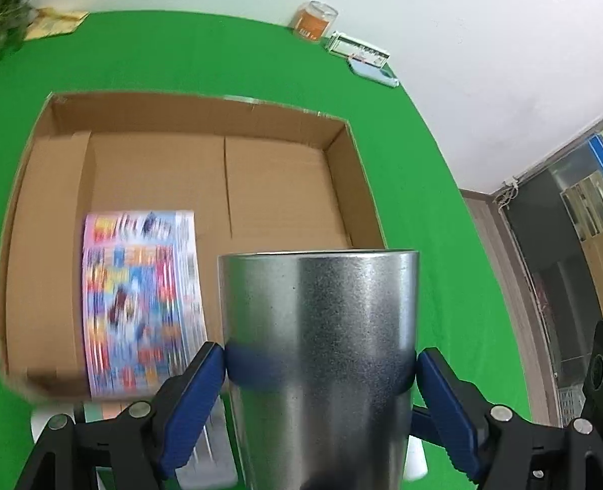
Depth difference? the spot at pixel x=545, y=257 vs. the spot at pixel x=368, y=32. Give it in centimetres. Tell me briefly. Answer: About 103.2 cm.
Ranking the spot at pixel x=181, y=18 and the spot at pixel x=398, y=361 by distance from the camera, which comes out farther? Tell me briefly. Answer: I'd go with the spot at pixel x=181, y=18.
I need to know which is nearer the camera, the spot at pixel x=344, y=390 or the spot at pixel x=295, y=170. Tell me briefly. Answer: The spot at pixel x=344, y=390, by the look of it.
